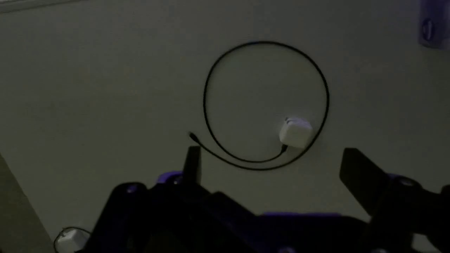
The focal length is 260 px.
Measured from the camera, the white charger is four hundred forty-one millimetres away.
Edge to edge, the white charger spans fifty-five millimetres.
